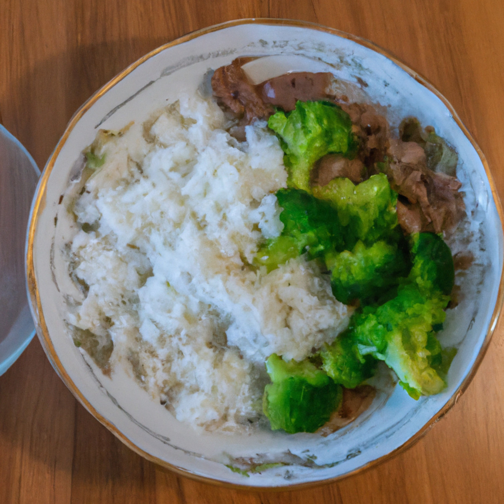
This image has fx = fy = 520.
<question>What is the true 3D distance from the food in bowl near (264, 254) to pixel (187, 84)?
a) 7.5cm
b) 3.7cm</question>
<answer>a) 7.5cm</answer>
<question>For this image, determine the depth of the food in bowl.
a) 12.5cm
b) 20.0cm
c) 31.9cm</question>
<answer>b) 20.0cm</answer>
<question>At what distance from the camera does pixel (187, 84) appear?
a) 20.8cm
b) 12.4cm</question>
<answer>a) 20.8cm</answer>
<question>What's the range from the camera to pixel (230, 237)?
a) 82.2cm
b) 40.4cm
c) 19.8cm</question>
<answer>c) 19.8cm</answer>
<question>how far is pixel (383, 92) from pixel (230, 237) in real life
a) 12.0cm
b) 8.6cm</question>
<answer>b) 8.6cm</answer>
